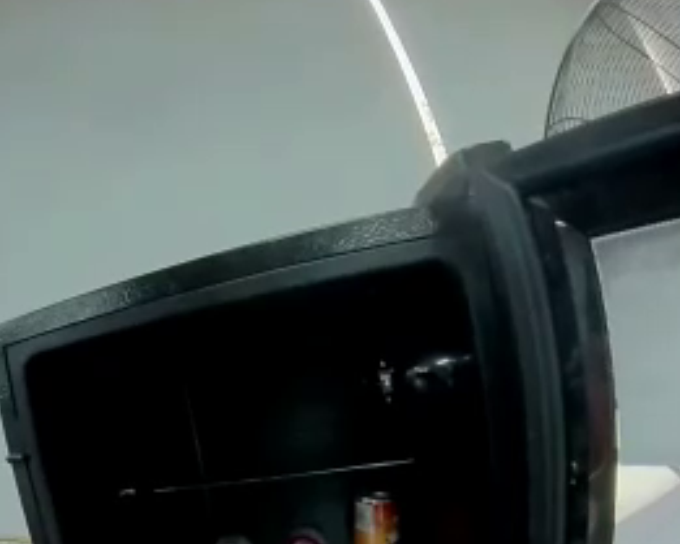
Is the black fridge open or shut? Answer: It is open.
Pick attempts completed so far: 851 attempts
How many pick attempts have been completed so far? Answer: 851 attempts
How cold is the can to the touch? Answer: The photo can't show how cold the can is.
distance from camera to the open black fridge at (220, 402), in centimeters? Answer: approx. 51.0 centimeters
Tell me how far into the scene the orange can at (373, 534) sits, measured from the camera. (in centimeters) Answer: approx. 44.2 centimeters
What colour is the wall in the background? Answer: The wall in the background is grey.
